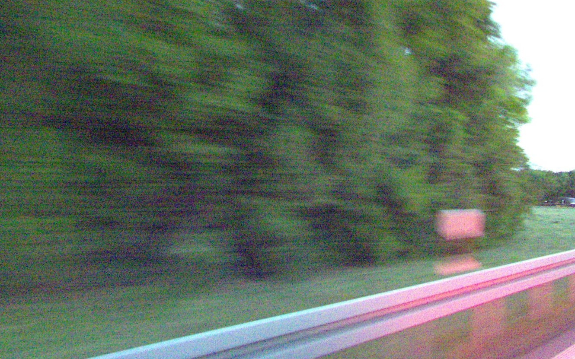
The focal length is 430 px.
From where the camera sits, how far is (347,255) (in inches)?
379

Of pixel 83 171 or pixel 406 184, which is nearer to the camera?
pixel 83 171

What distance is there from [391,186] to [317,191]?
2.51 meters

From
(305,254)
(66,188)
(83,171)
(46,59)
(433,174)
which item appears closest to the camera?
(46,59)

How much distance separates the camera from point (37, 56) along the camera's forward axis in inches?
222

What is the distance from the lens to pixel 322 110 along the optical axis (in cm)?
831

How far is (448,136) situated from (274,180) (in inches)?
268

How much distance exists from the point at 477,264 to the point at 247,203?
19.0 feet

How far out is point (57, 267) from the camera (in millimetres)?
6373

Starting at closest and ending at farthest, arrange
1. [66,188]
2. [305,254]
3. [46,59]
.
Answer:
[46,59], [66,188], [305,254]

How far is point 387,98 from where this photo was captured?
998cm

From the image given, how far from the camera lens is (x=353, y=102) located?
365 inches

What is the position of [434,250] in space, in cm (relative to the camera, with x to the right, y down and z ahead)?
(425, 196, 1203)

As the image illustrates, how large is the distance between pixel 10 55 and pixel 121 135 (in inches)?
138

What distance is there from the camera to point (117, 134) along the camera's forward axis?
30.0 feet

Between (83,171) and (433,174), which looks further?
(433,174)

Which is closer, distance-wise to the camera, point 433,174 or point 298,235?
point 298,235

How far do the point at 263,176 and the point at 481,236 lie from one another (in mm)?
8316

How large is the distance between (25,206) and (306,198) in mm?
4597

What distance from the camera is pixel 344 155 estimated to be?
376 inches

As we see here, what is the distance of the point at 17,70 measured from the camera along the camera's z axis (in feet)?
19.4

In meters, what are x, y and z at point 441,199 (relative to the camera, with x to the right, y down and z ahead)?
(4.31, 0.54, 11.67)

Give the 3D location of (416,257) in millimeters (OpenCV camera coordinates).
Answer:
(3463, 2009, 11213)
